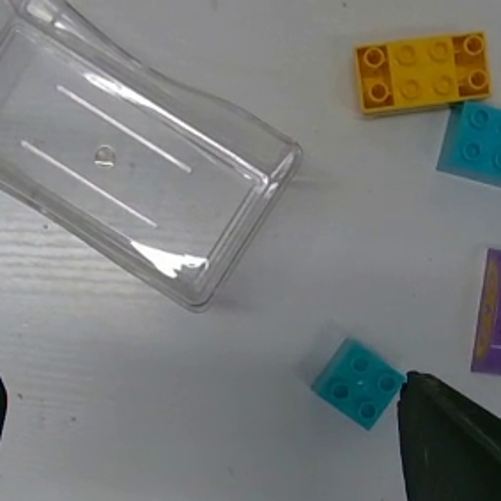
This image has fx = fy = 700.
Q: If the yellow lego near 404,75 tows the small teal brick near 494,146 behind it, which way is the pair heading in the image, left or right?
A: Left.
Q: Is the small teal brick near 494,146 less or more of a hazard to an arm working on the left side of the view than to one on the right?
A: Less.
